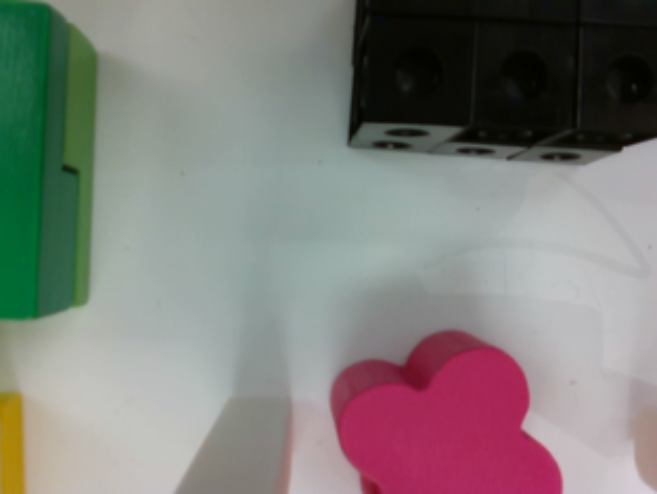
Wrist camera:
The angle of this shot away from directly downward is 3°.
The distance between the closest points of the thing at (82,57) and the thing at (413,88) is 5.8 cm.
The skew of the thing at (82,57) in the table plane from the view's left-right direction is 87°.
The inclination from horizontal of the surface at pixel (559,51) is 1°.
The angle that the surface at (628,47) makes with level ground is 4°.
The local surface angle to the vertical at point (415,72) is 83°.
